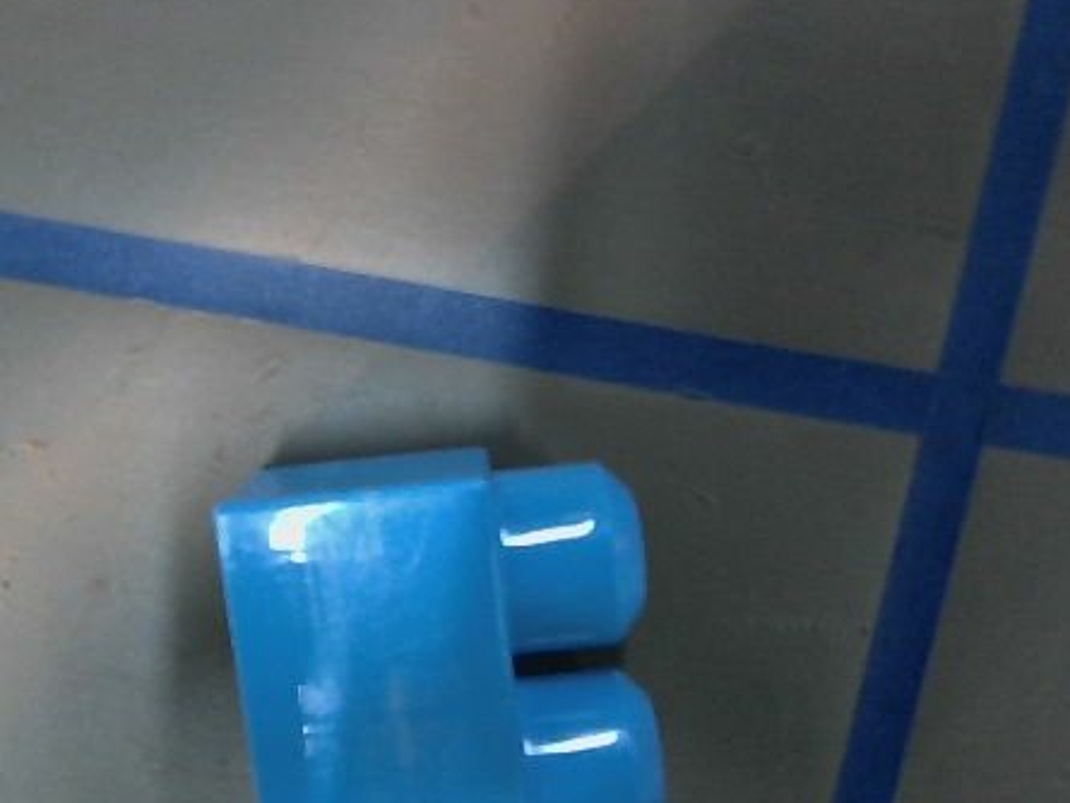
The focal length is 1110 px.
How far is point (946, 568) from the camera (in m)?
0.18
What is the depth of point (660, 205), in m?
0.17
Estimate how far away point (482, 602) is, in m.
0.15
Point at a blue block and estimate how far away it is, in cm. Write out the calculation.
Position in the image: (421, 772)
Edge pixels: (257, 779), (656, 738)
Apparent size = sqrt((656 - 257)**2 + (779 - 738)**2) = 401 px
Actual size ~ 5.7 cm
Depth = focal length * actual size / apparent size = 1110 * 5.7 / 401 = 15.8 cm
